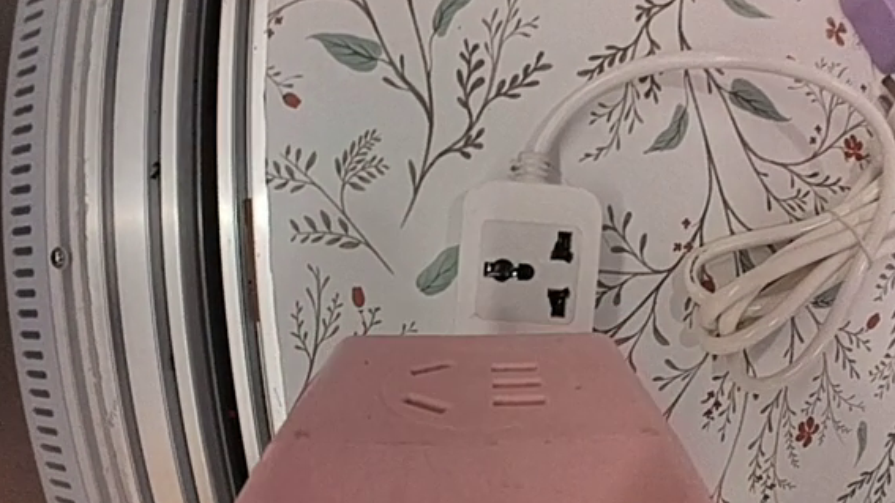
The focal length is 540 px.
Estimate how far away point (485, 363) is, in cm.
9.2
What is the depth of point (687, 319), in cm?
21.2
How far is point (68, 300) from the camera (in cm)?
22.0
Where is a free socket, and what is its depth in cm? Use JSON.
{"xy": [524, 256], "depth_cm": 18.3}
